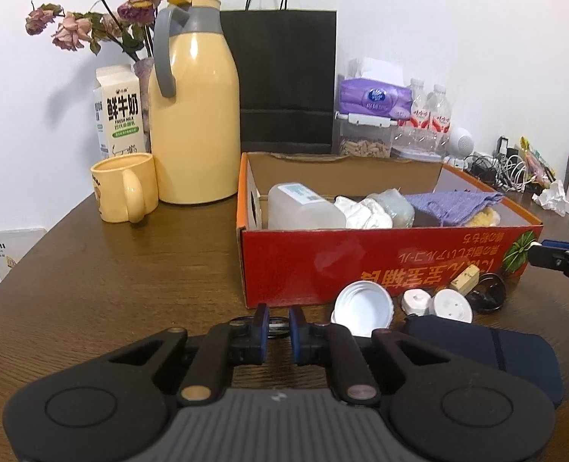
* **depth reading for the beige block near column 466, row 277:** 8.4 inches.
* **depth of the surface at column 340, row 24:** 19.6 inches.
* **farther target (the red cardboard box near column 320, row 260, the surface at column 431, row 220):** The surface at column 431, row 220.
* **estimated depth of the white plastic container near column 300, row 211:** 9.1 inches.
* **more distant of the yellow jug near column 195, row 120 / the navy pouch near column 490, row 347:** The yellow jug.
* **real distance the red cardboard box near column 320, row 260 to the navy pouch near column 490, row 347:** 5.4 inches.
* **deeper object, the surface at column 455, row 27 vs the large white lid near column 363, row 308:** The surface at column 455, row 27.
